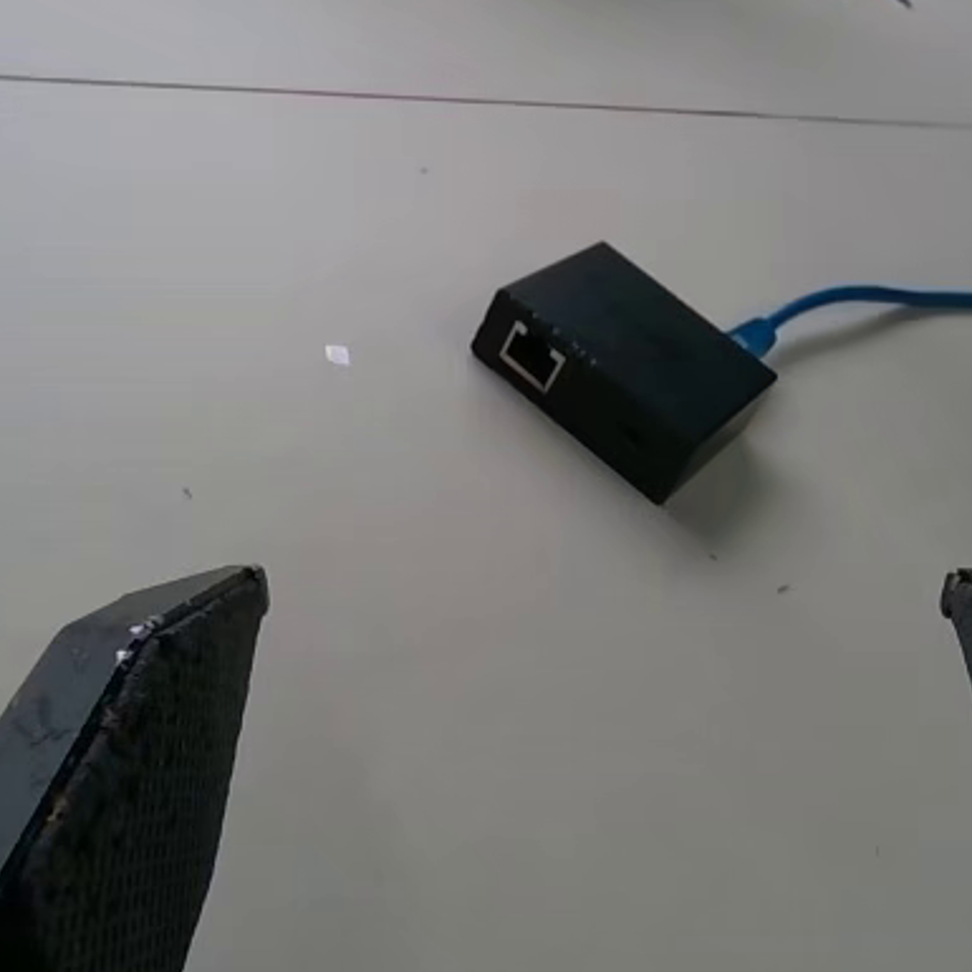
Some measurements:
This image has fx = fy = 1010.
Q1. Measured side to side, is the box at (622,367) larger than 10 centimeters? True or false?
A1. False

Q2. Find the depth of the box at (622,367).
A2. 21.6 centimeters

